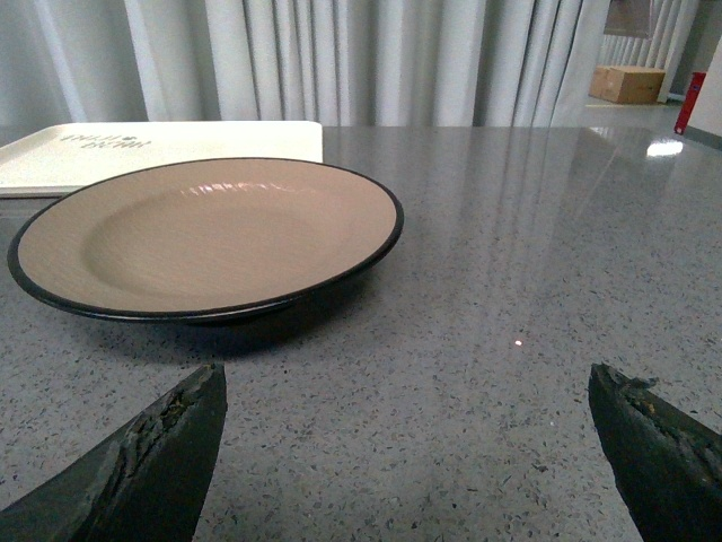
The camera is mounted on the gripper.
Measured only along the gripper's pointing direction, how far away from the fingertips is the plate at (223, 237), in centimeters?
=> approx. 20.8 cm
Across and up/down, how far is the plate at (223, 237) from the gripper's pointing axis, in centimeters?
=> left 10.4 cm, then down 6.3 cm
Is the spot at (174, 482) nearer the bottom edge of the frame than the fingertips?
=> yes
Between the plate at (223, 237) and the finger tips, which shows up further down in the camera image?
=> the finger tips
